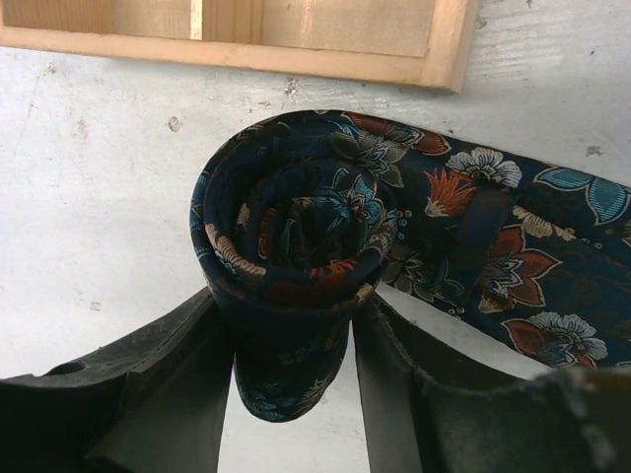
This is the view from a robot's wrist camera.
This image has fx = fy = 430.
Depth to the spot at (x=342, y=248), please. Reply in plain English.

Estimated at 12.4 cm.

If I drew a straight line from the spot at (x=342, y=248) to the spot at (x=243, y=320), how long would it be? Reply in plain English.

Estimated: 3.8 cm.

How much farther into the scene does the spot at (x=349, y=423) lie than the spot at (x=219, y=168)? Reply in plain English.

Roughly 10.3 cm.

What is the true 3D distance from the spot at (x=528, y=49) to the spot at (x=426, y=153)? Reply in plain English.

Approximately 4.5 cm.

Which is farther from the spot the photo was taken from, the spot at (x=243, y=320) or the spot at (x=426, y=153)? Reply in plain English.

The more distant is the spot at (x=426, y=153).

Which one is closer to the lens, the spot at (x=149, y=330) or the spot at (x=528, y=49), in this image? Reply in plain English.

Pretty sure it's the spot at (x=149, y=330).

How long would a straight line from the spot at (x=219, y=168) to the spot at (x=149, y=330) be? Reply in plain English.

Straight line: 4.2 cm.

